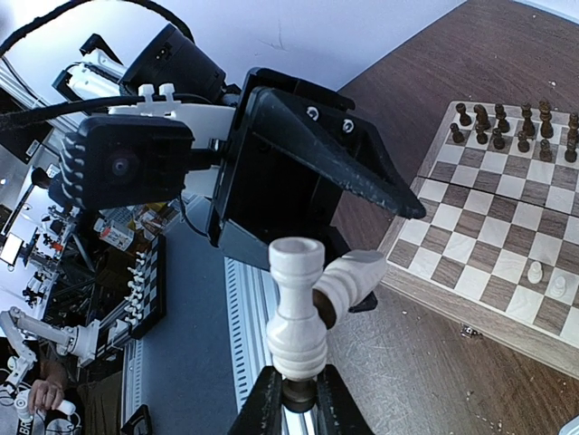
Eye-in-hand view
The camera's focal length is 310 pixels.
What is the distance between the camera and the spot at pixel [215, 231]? ~17.1 centimetres.
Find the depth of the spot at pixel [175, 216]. ~88.6 centimetres.
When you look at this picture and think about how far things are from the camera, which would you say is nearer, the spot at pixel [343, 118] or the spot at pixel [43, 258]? The spot at pixel [343, 118].
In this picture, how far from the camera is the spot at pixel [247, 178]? ~14.7 centimetres.
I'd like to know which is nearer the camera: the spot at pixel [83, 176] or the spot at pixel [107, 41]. The spot at pixel [83, 176].
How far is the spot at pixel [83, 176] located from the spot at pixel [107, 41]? ~64.6 centimetres.
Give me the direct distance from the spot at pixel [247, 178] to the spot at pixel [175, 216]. ~81.3 centimetres.
